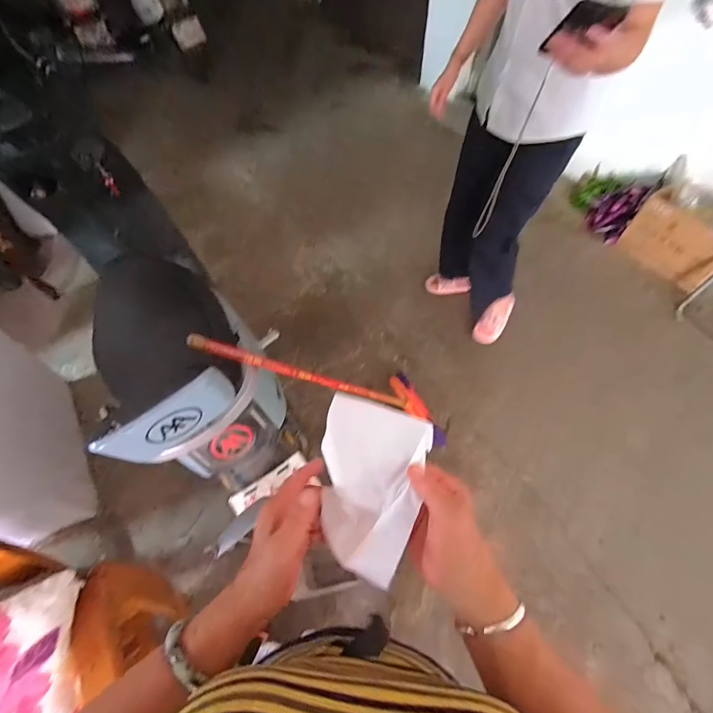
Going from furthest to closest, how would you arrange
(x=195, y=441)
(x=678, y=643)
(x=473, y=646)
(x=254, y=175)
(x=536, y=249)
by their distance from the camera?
1. (x=254, y=175)
2. (x=536, y=249)
3. (x=678, y=643)
4. (x=195, y=441)
5. (x=473, y=646)

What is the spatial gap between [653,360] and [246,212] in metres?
2.19

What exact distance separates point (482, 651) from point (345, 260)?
6.114 feet

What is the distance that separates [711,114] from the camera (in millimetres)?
1522

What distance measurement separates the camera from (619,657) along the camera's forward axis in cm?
108.5

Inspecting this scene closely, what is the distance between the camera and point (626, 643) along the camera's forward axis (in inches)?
42.98

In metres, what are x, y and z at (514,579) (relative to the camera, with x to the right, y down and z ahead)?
(0.528, 0.745, 1.247)

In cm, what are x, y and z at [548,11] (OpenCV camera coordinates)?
(42.4, -76.2, 82.6)

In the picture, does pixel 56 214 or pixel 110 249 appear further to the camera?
pixel 110 249

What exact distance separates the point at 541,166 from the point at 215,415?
3.502ft

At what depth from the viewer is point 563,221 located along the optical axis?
1.96 metres

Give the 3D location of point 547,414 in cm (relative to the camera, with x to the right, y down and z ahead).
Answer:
(75.0, 22.7, 146.2)

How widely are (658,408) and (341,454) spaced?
1853mm

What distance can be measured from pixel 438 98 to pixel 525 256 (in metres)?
1.19

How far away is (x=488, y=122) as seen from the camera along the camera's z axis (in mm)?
1044

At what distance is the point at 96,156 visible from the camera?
46.27 inches

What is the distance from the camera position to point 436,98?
1195 mm

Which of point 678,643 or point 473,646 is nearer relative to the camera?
point 473,646

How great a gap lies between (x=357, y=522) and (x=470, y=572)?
0.361 feet

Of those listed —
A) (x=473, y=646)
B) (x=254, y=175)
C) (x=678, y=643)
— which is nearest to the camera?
(x=473, y=646)

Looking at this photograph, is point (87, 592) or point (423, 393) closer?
point (87, 592)

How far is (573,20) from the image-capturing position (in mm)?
587

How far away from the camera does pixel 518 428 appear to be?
1413mm
